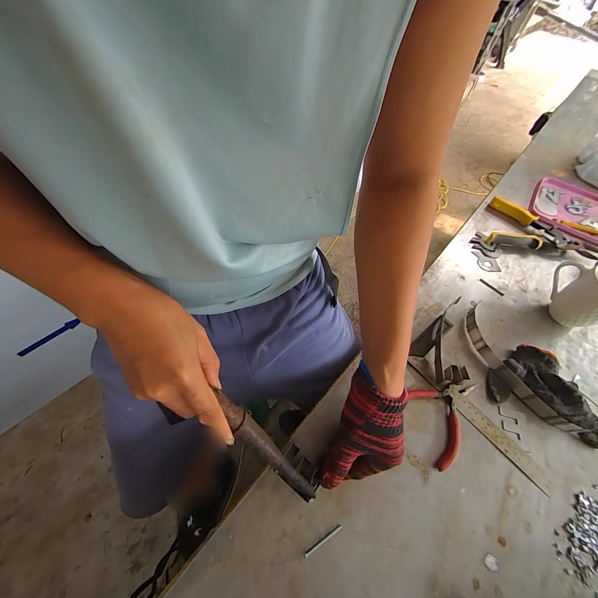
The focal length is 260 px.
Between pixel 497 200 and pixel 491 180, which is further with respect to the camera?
pixel 491 180

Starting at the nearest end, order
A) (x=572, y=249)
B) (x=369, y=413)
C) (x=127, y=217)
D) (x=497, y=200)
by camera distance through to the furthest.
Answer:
(x=127, y=217)
(x=369, y=413)
(x=572, y=249)
(x=497, y=200)

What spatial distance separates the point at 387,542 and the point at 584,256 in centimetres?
68.9

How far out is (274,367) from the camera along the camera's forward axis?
0.415m

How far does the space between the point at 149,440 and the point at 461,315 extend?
581 mm

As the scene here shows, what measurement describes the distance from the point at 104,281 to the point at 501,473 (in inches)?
20.76

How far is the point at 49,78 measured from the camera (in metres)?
0.123

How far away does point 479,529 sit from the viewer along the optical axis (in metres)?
0.326

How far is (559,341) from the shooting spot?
485 millimetres

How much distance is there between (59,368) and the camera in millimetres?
966

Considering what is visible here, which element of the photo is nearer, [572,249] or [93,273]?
[93,273]

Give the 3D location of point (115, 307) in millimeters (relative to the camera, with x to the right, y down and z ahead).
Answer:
(-157, 7, 226)

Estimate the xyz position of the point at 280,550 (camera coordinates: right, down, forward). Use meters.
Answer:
(-0.021, 0.287, 0.302)

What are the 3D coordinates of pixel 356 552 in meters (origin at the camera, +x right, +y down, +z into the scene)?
(0.066, 0.292, 0.304)

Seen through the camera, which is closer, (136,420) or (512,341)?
(136,420)

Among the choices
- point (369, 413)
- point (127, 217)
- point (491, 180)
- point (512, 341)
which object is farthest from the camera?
point (491, 180)

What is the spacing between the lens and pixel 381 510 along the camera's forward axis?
327 millimetres

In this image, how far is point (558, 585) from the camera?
0.305m

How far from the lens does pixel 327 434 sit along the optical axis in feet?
1.212

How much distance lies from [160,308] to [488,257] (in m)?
0.633

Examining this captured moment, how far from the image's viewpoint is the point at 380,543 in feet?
1.015

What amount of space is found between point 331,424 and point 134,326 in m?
0.287

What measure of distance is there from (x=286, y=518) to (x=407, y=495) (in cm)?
15.5
